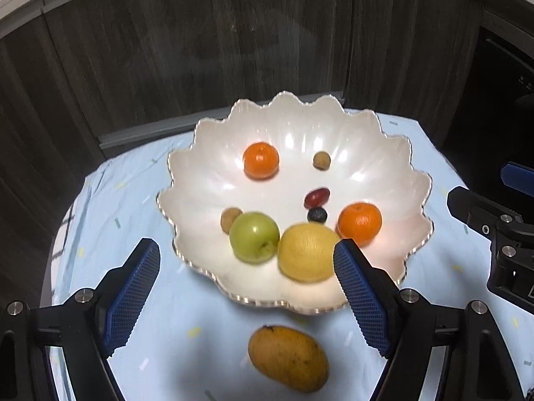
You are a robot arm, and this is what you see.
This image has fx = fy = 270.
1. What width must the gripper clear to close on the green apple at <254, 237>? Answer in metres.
0.046
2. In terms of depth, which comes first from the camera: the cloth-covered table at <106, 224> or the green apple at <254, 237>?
green apple
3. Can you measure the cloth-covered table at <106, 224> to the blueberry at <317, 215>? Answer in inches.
10.1
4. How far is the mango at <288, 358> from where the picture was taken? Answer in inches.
6.6
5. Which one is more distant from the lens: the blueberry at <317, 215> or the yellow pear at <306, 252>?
blueberry
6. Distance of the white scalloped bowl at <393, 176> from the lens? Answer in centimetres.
28.0
